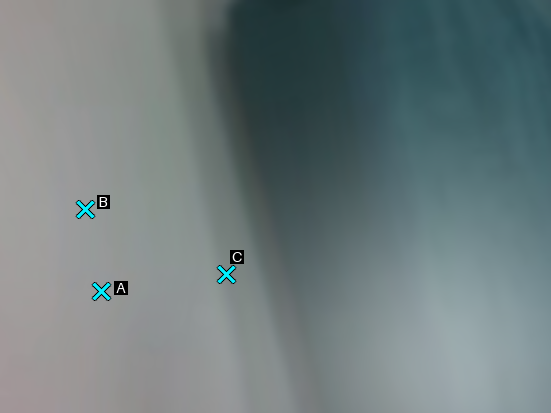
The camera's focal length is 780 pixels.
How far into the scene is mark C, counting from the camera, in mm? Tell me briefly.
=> In camera coordinates, mark C has a depth of 180 millimeters.
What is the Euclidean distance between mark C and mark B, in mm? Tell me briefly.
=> Measured point to point, mark C and mark B are 37 millimeters apart.
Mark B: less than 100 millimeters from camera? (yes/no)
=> no
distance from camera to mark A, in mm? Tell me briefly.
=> The range from the camera to mark A is 158 millimeters.
